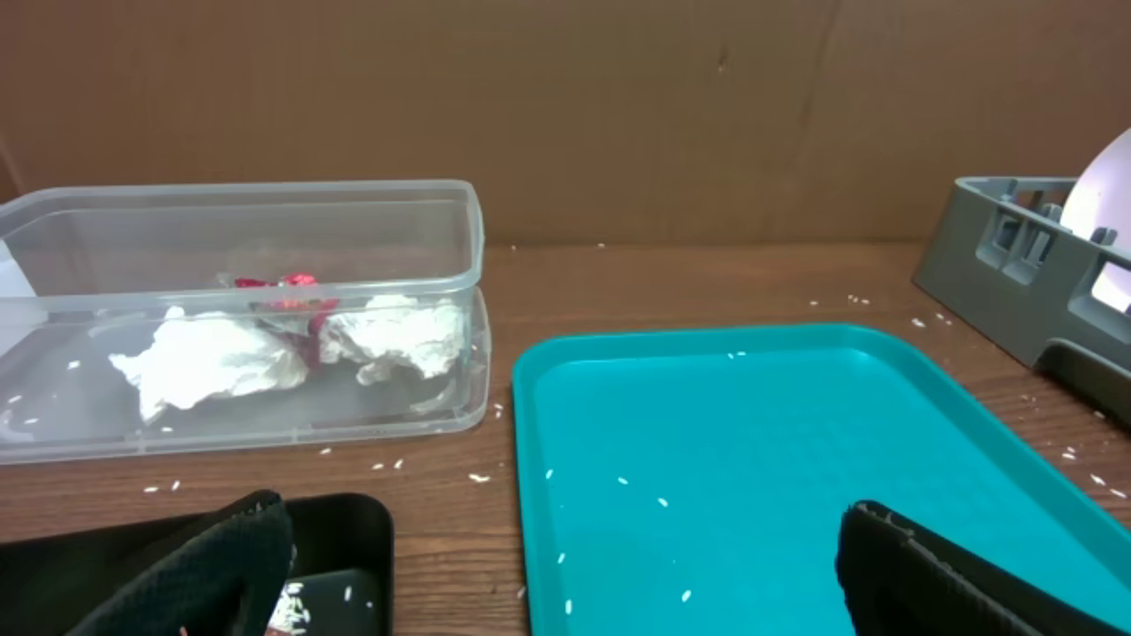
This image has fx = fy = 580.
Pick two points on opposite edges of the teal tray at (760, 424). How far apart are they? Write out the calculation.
Real span ≈ 30.7 cm
Edge pixels: (519, 483), (1060, 476)
Span in pixels = √((1060 - 519)² + (483 - 476)²) = 541 px
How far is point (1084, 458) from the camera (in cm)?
36.1
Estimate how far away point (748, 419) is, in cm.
37.5
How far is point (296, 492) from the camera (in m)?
0.312
